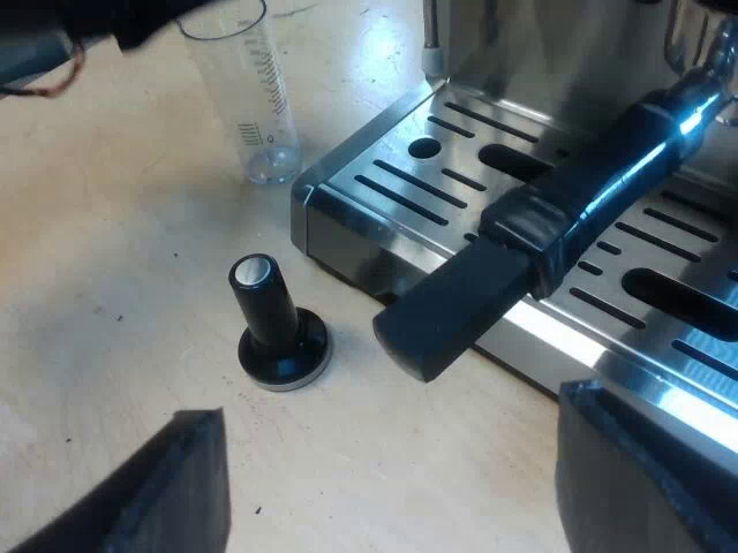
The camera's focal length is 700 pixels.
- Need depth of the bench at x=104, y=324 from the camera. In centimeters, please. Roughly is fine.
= 43
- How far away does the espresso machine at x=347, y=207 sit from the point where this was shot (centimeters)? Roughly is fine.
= 38
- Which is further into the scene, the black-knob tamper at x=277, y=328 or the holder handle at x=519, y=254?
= black-knob tamper
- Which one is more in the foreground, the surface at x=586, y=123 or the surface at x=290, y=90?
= surface at x=586, y=123
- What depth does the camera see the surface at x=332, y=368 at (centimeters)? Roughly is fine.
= 38
